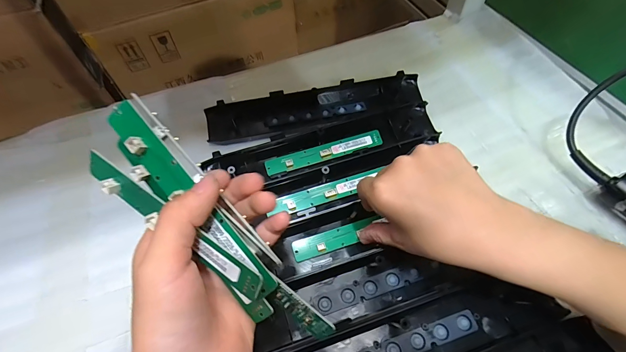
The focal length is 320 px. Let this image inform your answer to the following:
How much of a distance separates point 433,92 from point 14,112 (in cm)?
129.9

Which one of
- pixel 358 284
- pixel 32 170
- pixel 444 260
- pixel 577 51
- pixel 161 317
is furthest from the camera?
pixel 577 51

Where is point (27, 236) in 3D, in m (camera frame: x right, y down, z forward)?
(-0.305, 0.064, 0.342)

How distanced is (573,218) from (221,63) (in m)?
0.94

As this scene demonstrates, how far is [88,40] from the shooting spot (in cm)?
77.0

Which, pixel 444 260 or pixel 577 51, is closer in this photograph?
pixel 444 260

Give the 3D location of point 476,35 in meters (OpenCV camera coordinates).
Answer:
(0.252, -0.217, 0.494)

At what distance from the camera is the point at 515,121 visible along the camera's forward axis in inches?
15.58

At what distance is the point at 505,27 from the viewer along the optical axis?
19.46 inches

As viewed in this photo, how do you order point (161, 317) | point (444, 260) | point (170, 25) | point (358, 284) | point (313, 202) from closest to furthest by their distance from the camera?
point (161, 317)
point (444, 260)
point (358, 284)
point (313, 202)
point (170, 25)

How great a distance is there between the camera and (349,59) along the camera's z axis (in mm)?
479

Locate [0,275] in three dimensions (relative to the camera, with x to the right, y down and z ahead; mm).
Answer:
(-310, 98, 318)

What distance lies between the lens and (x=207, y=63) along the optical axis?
0.96m

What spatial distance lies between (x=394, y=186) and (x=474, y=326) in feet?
0.49

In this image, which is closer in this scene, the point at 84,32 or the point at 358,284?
the point at 358,284

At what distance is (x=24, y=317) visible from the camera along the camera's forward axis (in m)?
0.30

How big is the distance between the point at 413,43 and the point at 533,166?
24.8 cm

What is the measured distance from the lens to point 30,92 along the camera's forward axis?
98.8cm

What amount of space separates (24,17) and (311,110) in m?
0.91

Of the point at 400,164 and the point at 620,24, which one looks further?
the point at 620,24

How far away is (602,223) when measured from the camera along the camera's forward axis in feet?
1.04

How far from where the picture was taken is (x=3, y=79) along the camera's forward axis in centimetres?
92.6

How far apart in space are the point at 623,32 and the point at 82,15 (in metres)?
1.55
